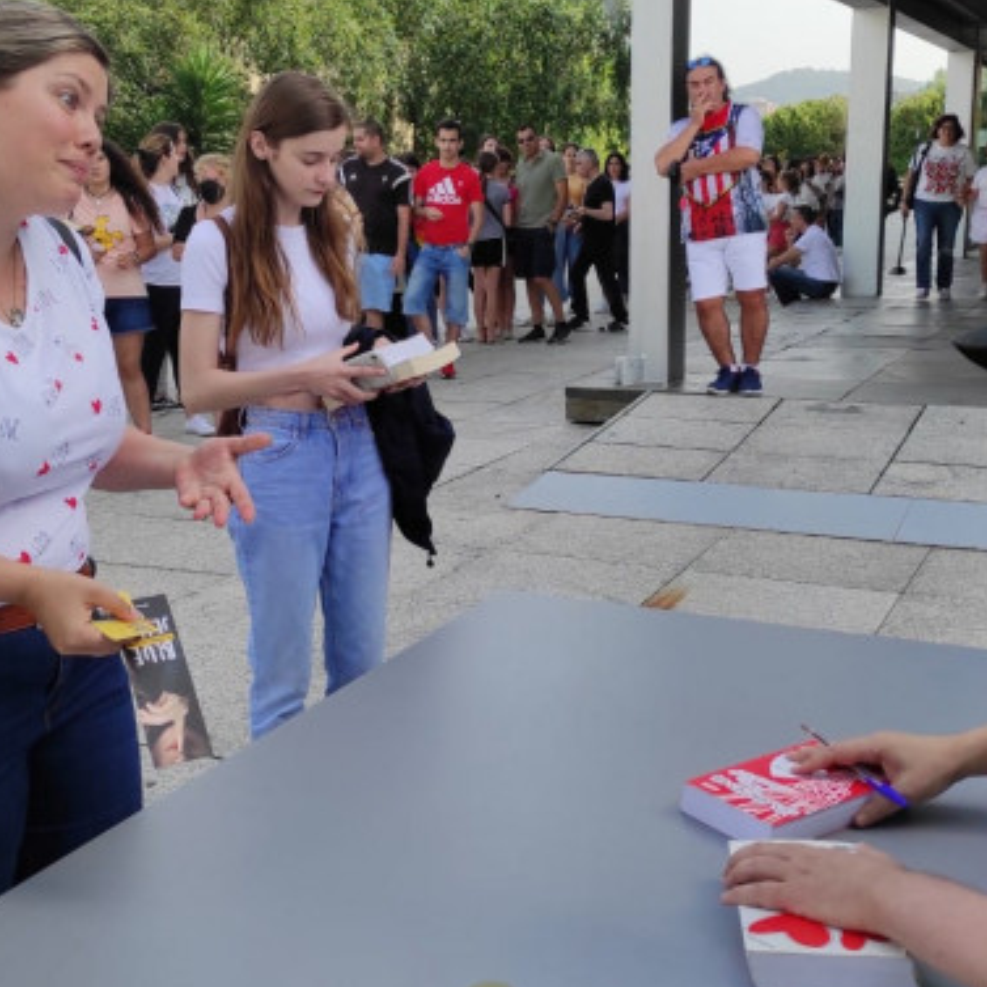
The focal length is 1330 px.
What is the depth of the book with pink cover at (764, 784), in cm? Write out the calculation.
Endpoints: (694, 821), (853, 773)
Real size ≈ 19.0 cm
Size in the image = √((853 - 694)² + (821 - 773)²) = 166 px
Distance = focal length · real size / size in the image = 1330 · 19.0 / 166 = 152.2 cm
